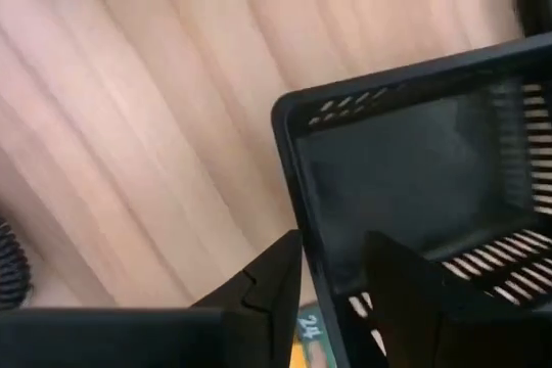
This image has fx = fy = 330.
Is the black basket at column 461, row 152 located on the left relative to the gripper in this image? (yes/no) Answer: No
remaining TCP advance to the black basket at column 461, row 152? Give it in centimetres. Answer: 7.8 centimetres
